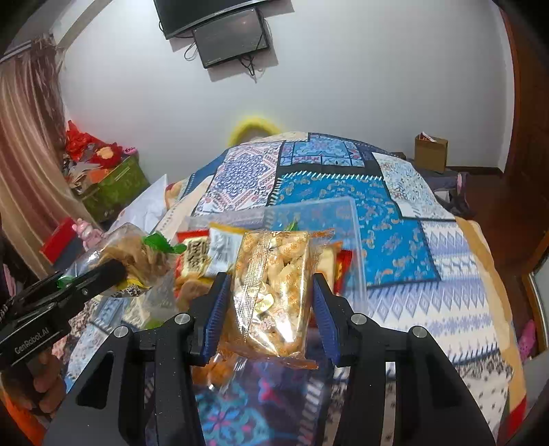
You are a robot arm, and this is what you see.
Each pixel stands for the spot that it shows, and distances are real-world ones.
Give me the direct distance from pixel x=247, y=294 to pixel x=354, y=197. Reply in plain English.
About 30.4 cm.

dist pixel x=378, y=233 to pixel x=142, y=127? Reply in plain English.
Somewhere around 165.5 cm.

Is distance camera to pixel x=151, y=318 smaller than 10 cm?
No.

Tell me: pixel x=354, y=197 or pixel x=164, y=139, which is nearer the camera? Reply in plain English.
Pixel x=354, y=197 is in front.

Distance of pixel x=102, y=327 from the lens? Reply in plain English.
Depth: 30.4 cm.

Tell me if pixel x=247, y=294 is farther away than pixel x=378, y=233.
No.

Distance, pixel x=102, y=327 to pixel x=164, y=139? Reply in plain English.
approx 139.1 cm

